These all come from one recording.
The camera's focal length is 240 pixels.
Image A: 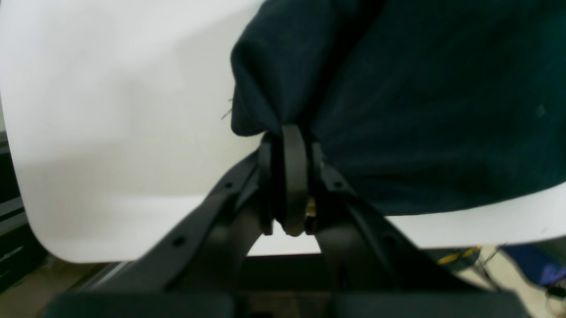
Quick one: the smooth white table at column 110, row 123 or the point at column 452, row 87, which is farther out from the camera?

I think the smooth white table at column 110, row 123.

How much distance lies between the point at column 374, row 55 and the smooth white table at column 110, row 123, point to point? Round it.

The distance is about 23cm.

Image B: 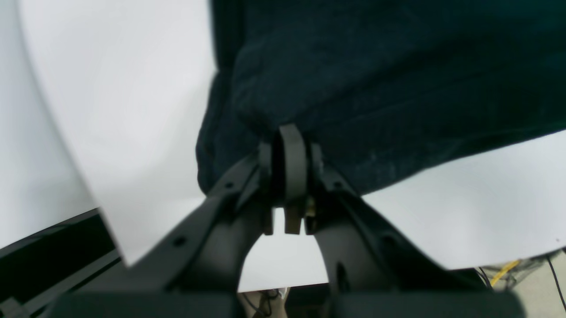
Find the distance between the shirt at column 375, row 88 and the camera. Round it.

That's 19cm.

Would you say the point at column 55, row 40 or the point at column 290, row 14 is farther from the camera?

Farther: the point at column 55, row 40

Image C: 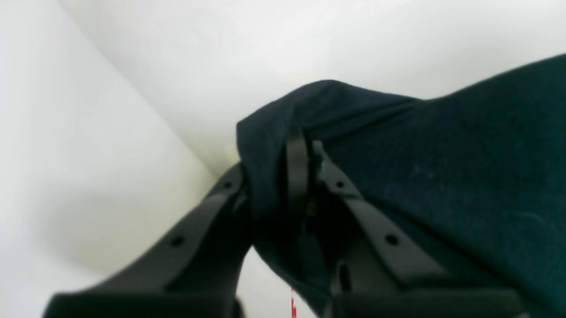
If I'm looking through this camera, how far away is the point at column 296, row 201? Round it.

Approximately 10cm.

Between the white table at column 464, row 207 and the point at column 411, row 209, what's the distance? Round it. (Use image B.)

It's about 4cm.

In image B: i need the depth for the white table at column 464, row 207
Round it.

21cm, roughly.

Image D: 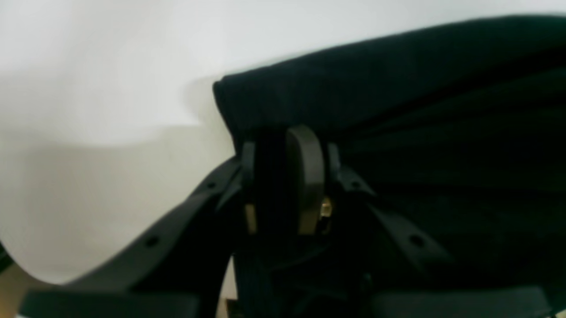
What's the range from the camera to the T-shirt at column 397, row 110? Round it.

It's about 12cm away.

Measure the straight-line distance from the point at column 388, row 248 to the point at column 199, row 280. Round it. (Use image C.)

I get 5cm.

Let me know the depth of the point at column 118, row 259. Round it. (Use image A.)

Roughly 25cm from the viewpoint.

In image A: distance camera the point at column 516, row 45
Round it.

The depth is 16cm.

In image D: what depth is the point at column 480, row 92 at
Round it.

That's 12cm.

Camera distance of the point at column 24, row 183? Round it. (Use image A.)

Somewhere near 25cm.

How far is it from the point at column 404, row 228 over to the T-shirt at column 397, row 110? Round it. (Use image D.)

My estimate is 7cm.

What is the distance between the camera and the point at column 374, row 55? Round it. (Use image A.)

Looks like 17cm.

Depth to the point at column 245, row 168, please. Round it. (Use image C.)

10cm or so.

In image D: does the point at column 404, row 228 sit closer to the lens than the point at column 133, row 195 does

Yes.

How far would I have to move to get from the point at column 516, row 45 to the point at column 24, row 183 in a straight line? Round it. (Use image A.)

~45cm

